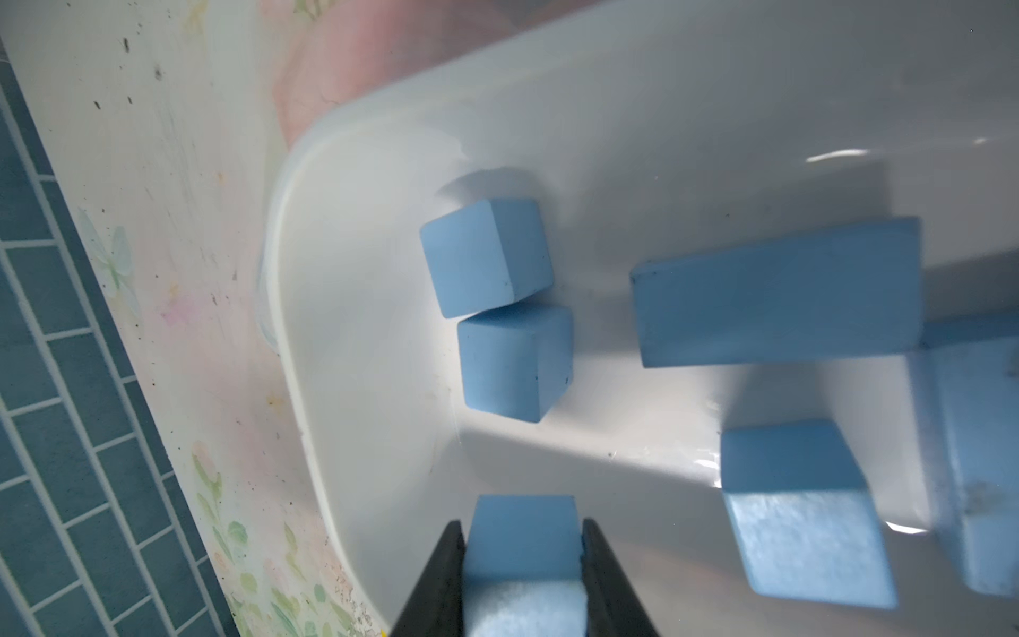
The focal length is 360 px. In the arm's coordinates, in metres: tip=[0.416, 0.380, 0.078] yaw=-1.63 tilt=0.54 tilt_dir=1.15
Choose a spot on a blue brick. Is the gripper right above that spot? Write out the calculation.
Blue brick: at (486, 248)
Going straight down, the gripper lands at: (517, 534)
Offset right in the image ≈ -0.024 m
Offset up in the image ≈ 0.067 m
Image right, in the arm's axes = (cos(yaw), sin(yaw)) = (cos(-1.63), sin(-1.63)) = (-0.059, -0.998)
Image up, in the arm's axes = (-sin(yaw), cos(yaw)) = (0.998, -0.059)
Move = offset right × image right + offset up × image up = -0.024 × (-0.059, -0.998) + 0.067 × (0.998, -0.059) = (0.068, 0.020) m
Goal = tip + move = (0.416, 0.380) + (0.068, 0.020) = (0.484, 0.400) m
Length of the move = √(0.068² + 0.020²) = 0.071 m
Lined up (within 0.02 m)? 0.071 ≥ 0.02, so no
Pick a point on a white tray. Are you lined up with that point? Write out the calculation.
White tray: at (666, 118)
Going straight down, the gripper lands at: (517, 534)
Offset right in the image ≈ 0.018 m
Offset up in the image ≈ 0.101 m
Image right, in the arm's axes = (cos(yaw), sin(yaw)) = (cos(-1.63), sin(-1.63)) = (-0.059, -0.998)
Image up, in the arm's axes = (-sin(yaw), cos(yaw)) = (0.998, -0.059)
Move = offset right × image right + offset up × image up = 0.018 × (-0.059, -0.998) + 0.101 × (0.998, -0.059) = (0.100, -0.024) m
Goal = tip + move = (0.416, 0.380) + (0.100, -0.024) = (0.516, 0.356) m
Length of the move = √(0.100² + (-0.024)²) = 0.103 m
Lined up (within 0.02 m)? 0.103 ≥ 0.02, so no
